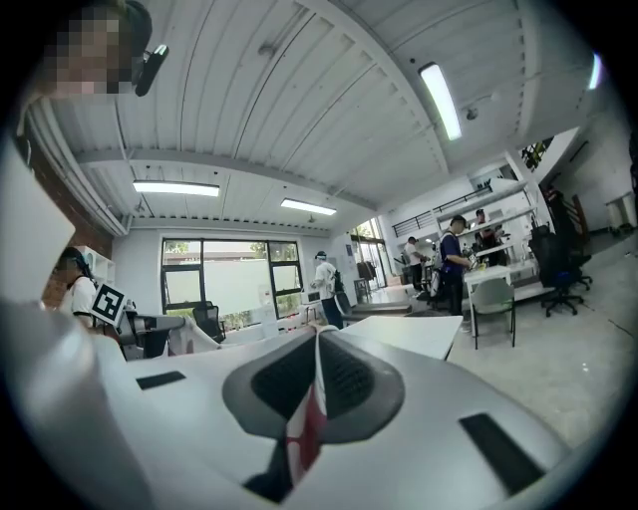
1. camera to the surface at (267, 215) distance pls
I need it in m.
3.38 m.
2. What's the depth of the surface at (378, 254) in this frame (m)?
Close to 6.15 m.
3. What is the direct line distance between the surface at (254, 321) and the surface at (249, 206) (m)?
Roughly 2.68 m.
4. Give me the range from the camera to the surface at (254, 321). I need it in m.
The depth is 3.34 m.
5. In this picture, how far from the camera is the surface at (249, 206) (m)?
2.85 m.
